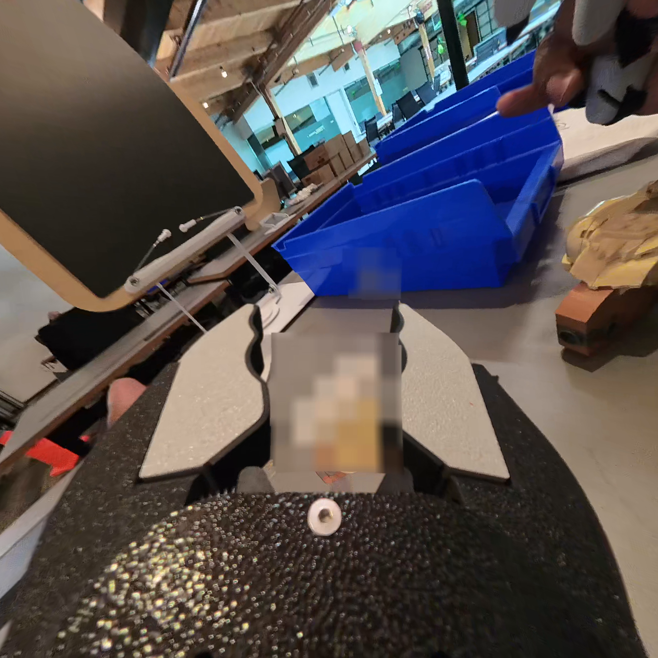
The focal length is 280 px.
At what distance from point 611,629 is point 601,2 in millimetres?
217

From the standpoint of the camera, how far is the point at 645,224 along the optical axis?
0.455ft

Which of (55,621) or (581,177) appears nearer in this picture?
(55,621)

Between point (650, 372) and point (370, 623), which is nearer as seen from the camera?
point (370, 623)

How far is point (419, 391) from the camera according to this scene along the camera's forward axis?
3.11 inches

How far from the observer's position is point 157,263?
392 mm

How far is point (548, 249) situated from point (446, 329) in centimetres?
12.6

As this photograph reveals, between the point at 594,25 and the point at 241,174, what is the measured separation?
46.1cm

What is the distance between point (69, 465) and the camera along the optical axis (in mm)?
2425

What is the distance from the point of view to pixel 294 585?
0.041 metres

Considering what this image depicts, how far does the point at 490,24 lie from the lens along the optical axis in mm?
4672

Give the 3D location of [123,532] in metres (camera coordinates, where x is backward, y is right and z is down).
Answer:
(-0.050, -0.037, 0.037)

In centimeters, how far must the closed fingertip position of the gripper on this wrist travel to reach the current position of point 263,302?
41.3

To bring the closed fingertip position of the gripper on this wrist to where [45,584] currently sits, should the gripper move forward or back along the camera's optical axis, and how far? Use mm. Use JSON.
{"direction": "back", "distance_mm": 98}

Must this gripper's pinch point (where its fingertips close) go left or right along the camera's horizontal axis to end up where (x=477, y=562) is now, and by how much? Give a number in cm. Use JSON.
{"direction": "right", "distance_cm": 2.4}

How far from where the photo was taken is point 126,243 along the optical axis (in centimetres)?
39.4

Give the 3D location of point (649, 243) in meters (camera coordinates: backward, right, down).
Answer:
(-0.136, 0.158, -0.042)

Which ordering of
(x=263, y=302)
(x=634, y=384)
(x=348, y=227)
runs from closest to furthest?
1. (x=634, y=384)
2. (x=348, y=227)
3. (x=263, y=302)

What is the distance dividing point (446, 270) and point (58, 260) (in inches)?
18.79

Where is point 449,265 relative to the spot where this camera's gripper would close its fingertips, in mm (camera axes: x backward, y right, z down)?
(-118, 115, -50)

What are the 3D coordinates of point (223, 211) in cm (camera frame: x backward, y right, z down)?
(-44.6, -17.1, -19.0)

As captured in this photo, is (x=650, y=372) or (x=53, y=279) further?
(x=53, y=279)

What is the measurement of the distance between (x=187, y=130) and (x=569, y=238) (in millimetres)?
529

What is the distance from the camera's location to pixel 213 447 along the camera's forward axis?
6.4 cm

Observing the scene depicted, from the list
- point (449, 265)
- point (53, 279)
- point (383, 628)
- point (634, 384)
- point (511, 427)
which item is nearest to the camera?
point (383, 628)

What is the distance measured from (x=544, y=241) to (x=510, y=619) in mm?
321

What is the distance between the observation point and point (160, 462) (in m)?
0.061
